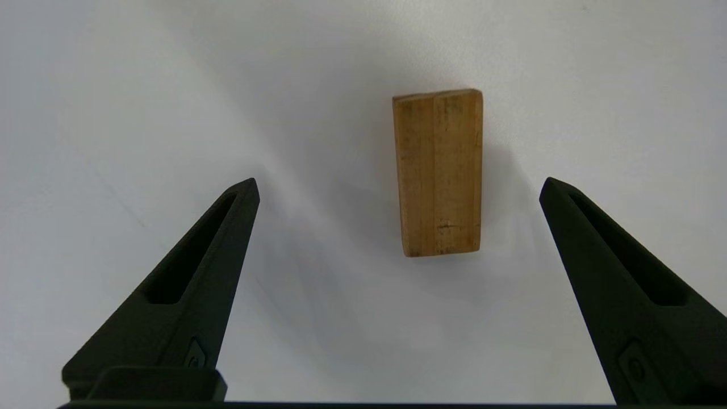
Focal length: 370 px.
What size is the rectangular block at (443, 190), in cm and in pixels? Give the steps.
Physical span ≈ 6.4 cm
Opposite edges: (436, 92), (448, 253)
Span in the image = √((448 - 436)² + (253 - 92)²) = 161 px
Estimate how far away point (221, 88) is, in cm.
15.4
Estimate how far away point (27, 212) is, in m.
0.17
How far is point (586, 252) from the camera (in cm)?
9.9
